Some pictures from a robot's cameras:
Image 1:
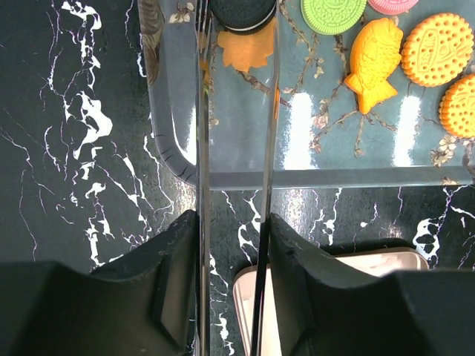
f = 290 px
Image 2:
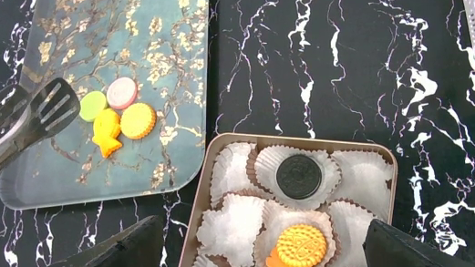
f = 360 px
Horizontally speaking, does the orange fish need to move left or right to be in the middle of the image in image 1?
Left.
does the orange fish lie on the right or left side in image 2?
Left.
